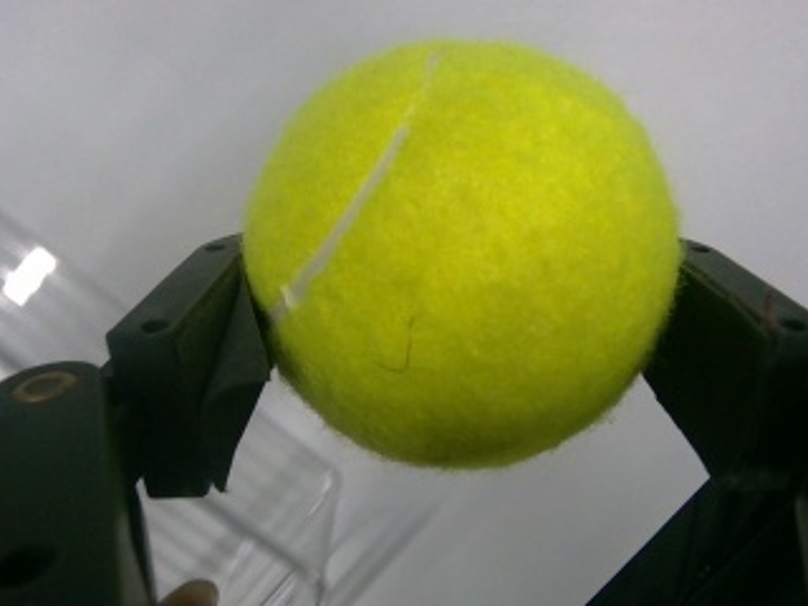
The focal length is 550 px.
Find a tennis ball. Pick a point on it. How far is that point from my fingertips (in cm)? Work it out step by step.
Where the fingertips would meet: at (451, 279), depth: about 10.8 cm
Tennis ball: at (460, 238), depth: about 6.4 cm
Forward = object depth - fingertip depth = 6.4 - 10.8 = -4.4 cm
Right of the fingertips: about -0.1 cm
Down from the fingertips: about -0.3 cm
Straight-line distance = sqrt(forward^2 + right^2 + down^2) = sqrt((-4.4)^2 + (-0.1)^2 + (-0.3)^2) = 4.4 cm
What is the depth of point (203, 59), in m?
0.207
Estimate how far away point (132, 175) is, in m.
0.212
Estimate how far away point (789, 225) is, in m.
0.232
